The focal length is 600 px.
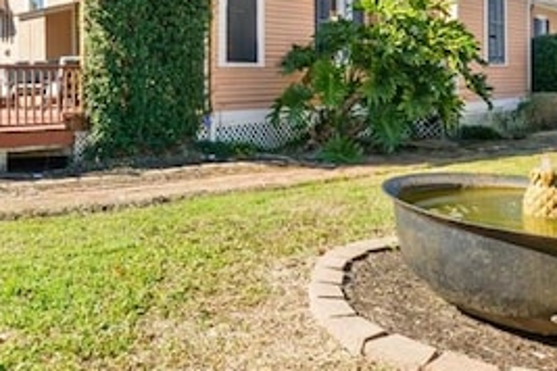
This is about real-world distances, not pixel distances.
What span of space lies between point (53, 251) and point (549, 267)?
134 inches

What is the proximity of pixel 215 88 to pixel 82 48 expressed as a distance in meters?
2.52

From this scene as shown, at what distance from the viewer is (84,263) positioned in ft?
14.1

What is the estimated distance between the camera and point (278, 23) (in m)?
11.2

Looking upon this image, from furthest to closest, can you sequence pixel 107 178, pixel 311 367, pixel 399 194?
pixel 107 178, pixel 399 194, pixel 311 367

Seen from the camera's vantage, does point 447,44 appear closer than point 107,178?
No

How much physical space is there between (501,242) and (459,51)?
7511 mm

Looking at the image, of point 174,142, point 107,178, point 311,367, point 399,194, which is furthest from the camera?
point 174,142

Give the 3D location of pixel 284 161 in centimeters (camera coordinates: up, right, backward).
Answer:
(41, 6, -947)

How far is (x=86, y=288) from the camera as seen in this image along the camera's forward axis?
3822 millimetres

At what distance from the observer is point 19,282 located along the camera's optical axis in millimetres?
3904

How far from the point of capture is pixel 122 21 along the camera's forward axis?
8453mm

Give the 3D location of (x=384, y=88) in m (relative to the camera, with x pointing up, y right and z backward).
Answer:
(1.59, 1.67, -9.76)

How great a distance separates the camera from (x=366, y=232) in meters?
5.38

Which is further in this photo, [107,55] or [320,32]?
[320,32]

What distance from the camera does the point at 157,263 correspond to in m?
4.35

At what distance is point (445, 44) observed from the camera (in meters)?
9.80

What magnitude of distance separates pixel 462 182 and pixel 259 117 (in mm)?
6880

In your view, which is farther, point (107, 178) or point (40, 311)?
point (107, 178)

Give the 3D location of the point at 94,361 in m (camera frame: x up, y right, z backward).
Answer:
(-0.84, -0.90, -2.94)

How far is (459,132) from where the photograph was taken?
13.6 metres

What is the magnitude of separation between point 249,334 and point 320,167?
19.4 ft

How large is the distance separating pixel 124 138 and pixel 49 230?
12.1ft
